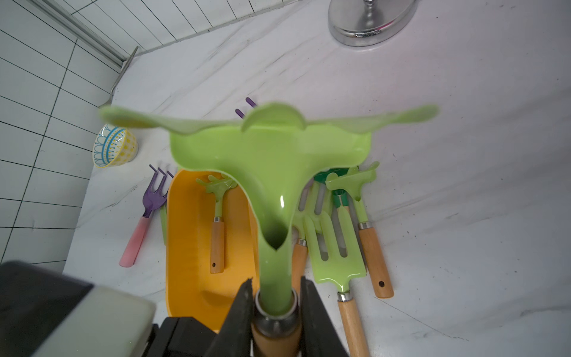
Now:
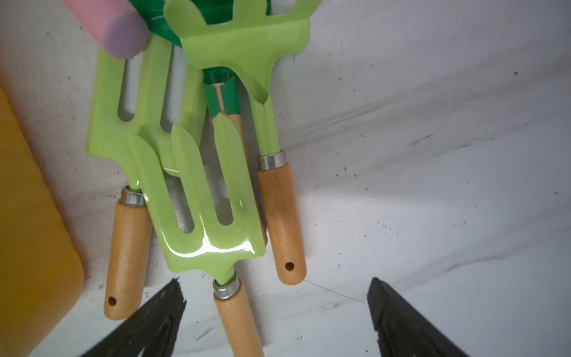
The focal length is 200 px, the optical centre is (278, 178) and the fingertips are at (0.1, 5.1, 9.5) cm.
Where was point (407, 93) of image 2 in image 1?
[434, 193]
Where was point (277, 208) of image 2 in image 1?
[369, 248]
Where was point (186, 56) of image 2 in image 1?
[326, 186]
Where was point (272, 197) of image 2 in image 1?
[366, 242]
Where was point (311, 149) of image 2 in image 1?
[385, 222]
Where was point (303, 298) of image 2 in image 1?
[397, 324]
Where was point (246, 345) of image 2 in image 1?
[359, 342]
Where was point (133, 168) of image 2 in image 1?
[303, 230]
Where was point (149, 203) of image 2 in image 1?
[309, 244]
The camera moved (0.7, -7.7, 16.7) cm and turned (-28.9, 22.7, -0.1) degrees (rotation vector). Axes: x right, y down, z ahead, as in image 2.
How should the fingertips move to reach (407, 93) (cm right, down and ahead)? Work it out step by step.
Match in image 1: (434, 193)
Lens distortion: small
With the camera's turn undone = (434, 193) rotated by (28.9, -22.7, 0.1) degrees = (339, 93)
Disparity in x = 339 − 407 = -68 px
Pixels from centre = 339 − 278 = 61 px
Depth = (focal length × move right − pixels from centre × move ahead) / disparity = (200 × 0.7 − 61 × 16.7) / (-68) = (140 − 1018.7) / (-68) = -878.7 / (-68) = 12.9 cm
Right of the camera ≈ 8.4 cm
Down from the camera ≈ -5.1 cm
Offset = (right, down, depth) − fingertips = (8.4, -5.1, 12.9) − (0.1, 5.1, 9.5) = (8.3, -10.2, 3.4) cm
Between the fingers? no
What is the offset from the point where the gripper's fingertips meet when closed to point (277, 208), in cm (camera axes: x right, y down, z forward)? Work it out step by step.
Match in image 1: (369, 248)
Lens distortion: small
With the camera's turn undone = (369, 248) rotated by (28.9, -22.7, 0.1) degrees = (281, 141)
Disparity in y = 141 − 208 = -67 px
Pixels from centre = 141 − 178 = -37 px
Depth = (focal length × move down − pixels from centre × move ahead) / disparity = (200 × (-7.7) − (-37) × 16.7) / (-67) = (-1540 − (-617.9)) / (-67) = -922.1 / (-67) = 13.8 cm
Right of the camera ≈ -0.1 cm
Down from the camera ≈ 1.9 cm
Offset = (right, down, depth) − fingertips = (-0.1, 1.9, 13.8) − (0.1, 5.1, 9.5) = (-0.2, -3.2, 4.3) cm
Between the fingers? no
